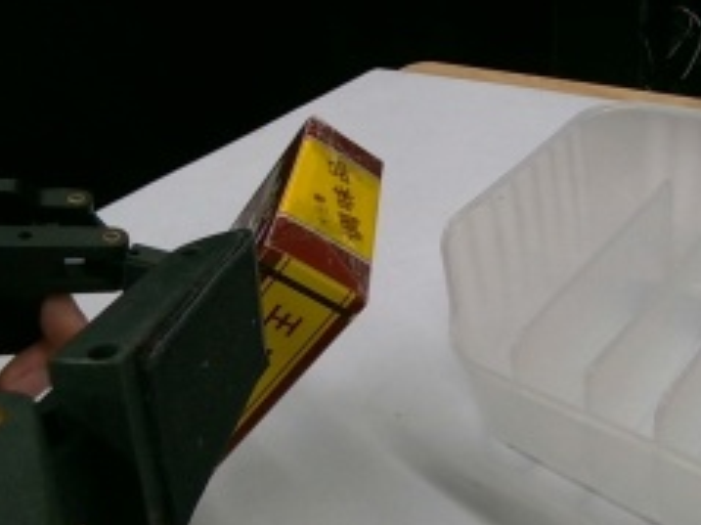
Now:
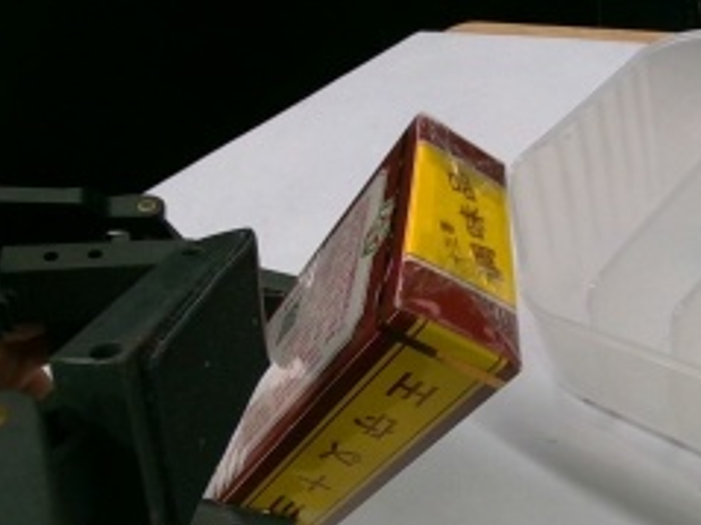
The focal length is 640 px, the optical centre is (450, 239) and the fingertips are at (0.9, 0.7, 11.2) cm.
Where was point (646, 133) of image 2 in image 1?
[577, 193]
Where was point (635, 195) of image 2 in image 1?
[563, 251]
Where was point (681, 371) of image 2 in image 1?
[593, 424]
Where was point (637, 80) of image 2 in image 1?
[571, 144]
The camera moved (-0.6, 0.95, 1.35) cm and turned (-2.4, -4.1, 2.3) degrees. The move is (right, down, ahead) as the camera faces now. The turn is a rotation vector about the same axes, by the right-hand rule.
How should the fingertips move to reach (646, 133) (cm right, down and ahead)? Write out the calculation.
Match in image 1: (577, 193)
Lens distortion: small
Corrected for the turn = (577, 193) rotated by (2.4, 4.1, -2.3) degrees = (623, 159)
Disparity in y = 159 - 133 = 26 px
Pixels from centre = 159 - 239 = -80 px
Depth = (focal length * move down - pixels from centre * move ahead) / disparity = (640 * 0.95 - (-80) * 1.35) / 26 = (608 - (-108)) / 26 = 716 / 26 = 27.5 cm
Right of the camera = (x - centre x) * depth / focal length = (646 - 450) * 27.5 / 640 = 8.4 cm
Down from the camera = (y - centre y) * depth / focal length = (133 - 239) * 27.5 / 640 = -4.6 cm
From the fingertips = (right, down, depth) - fingertips = (8.4, -4.6, 27.5) - (0.9, 0.7, 11.2) = (7.5, -5.3, 16.3) cm
Between the fingers? no
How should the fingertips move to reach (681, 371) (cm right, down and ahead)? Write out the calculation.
Match in image 1: (593, 424)
Lens distortion: small
Corrected for the turn = (593, 424) rotated by (2.4, 4.1, -2.3) degrees = (647, 392)
Disparity in x = 647 - 681 = -34 px
Pixels from centre = 647 - 450 = 197 px
Depth = (focal length * move right - pixels from centre * move ahead) / disparity = (640 * (-0.6) - 197 * 1.35) / (-34) = (-384 - 265.95) / (-34) = -649.95 / (-34) = 19.1 cm
Right of the camera = (x - centre x) * depth / focal length = (681 - 450) * 19.1 / 640 = 6.9 cm
Down from the camera = (y - centre y) * depth / focal length = (371 - 239) * 19.1 / 640 = 3.9 cm
From the fingertips = (right, down, depth) - fingertips = (6.9, 3.9, 19.1) - (0.9, 0.7, 11.2) = (6.0, 3.2, 7.9) cm
Between the fingers? no
